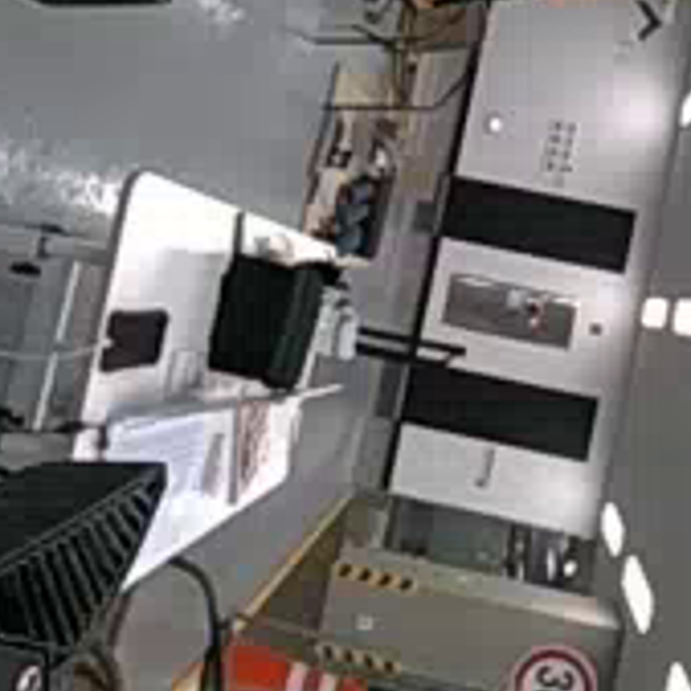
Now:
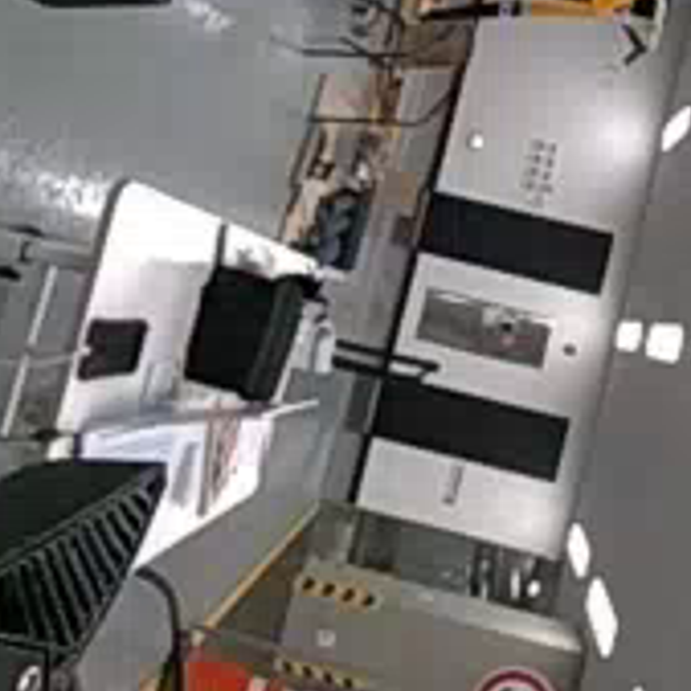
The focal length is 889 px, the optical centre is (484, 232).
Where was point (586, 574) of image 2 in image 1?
[621, 552]
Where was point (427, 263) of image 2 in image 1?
[449, 248]
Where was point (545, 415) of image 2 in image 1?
[575, 395]
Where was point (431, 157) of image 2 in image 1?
[449, 141]
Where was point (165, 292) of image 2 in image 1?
[183, 282]
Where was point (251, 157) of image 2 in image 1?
[268, 148]
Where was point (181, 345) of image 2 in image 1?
[203, 335]
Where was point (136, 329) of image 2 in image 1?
[157, 320]
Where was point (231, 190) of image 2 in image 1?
[247, 181]
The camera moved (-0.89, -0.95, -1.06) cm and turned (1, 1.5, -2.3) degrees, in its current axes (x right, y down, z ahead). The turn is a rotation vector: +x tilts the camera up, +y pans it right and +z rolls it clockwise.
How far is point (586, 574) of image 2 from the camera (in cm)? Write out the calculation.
Same point in image 1: (621, 552)
Lens distortion: small
Corrected for the turn = (621, 552) rotated by (-1, -1.5, 2.3) degrees = (585, 573)
Shift in x = 585 - 586 = -1 px, too small to triangulate
Depth by eye ≈ 794.9 cm
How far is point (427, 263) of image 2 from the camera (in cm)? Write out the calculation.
Same point in image 1: (449, 248)
Lens distortion: small
Corrected for the turn = (449, 248) rotated by (-1, -1.5, 2.3) degrees = (425, 262)
Shift in x = 425 - 427 = -2 px, too small to triangulate
Depth by eye ≈ 900.7 cm
